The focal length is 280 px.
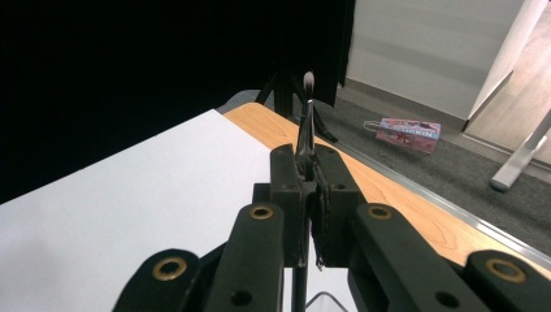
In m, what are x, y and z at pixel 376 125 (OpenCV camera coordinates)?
(0.553, -0.165, 1.542)

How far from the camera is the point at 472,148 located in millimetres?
1424

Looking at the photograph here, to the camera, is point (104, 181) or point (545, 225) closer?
point (104, 181)

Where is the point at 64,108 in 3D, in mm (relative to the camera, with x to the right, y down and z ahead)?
(-657, -147, 874)

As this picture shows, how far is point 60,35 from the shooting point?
2.583 ft

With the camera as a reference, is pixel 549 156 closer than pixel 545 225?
No

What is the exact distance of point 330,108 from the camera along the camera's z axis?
1.75 metres

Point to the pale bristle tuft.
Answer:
[309,81]

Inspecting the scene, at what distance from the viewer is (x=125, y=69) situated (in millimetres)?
950

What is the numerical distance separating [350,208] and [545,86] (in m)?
2.56

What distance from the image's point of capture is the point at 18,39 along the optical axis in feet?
2.40

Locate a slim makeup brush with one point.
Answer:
(307, 122)

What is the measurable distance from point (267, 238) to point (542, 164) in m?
1.80

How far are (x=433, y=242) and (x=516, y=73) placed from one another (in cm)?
235.0

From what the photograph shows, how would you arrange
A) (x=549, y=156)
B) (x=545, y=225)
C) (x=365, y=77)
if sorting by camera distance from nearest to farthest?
(x=545, y=225) → (x=549, y=156) → (x=365, y=77)

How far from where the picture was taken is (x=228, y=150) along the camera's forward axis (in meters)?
0.47

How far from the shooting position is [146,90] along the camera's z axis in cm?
103.7

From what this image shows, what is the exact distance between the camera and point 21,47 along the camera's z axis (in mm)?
743

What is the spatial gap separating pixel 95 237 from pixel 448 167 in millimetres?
1446
